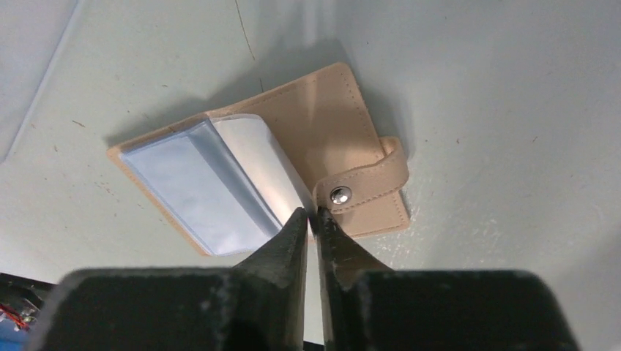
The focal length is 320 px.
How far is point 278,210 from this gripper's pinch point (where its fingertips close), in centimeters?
3.5

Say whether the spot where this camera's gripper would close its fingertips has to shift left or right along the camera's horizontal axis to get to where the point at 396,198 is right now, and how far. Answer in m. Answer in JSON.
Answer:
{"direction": "right", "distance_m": 0.045}

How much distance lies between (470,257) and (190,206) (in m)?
0.175

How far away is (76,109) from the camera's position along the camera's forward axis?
0.176 metres

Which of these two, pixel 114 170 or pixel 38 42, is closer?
pixel 38 42

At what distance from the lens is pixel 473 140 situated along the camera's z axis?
0.456ft

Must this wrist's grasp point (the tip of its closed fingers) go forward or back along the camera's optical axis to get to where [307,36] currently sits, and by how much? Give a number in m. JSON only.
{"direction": "back", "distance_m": 0.025}

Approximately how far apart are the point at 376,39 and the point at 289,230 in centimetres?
7.9

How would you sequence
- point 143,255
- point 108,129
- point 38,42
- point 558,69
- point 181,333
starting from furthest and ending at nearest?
point 143,255, point 108,129, point 38,42, point 558,69, point 181,333

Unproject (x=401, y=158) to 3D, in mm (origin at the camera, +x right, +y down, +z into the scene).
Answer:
(40, -8, 142)

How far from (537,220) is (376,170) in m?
0.094

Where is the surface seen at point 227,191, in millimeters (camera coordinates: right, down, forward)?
(-49, 8, 180)

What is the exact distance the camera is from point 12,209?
10.53 inches

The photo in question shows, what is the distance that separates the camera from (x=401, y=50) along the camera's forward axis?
0.121 m

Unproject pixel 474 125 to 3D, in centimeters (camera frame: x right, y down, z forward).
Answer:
(6.9, -2.2, 13.5)

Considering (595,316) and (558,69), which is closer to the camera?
(558,69)

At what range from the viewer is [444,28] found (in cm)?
11.3

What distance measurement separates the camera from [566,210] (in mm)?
153

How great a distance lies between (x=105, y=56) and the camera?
0.150 metres

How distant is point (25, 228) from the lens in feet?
0.940

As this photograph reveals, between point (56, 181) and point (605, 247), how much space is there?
13.71 inches

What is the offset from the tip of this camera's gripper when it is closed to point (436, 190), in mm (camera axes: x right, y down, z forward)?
(64, -10, 13)

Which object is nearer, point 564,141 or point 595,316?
point 564,141

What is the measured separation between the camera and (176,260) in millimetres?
266

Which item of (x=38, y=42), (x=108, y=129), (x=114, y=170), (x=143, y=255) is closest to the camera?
(x=38, y=42)

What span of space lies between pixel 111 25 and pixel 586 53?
7.44 inches

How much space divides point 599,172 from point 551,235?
43mm
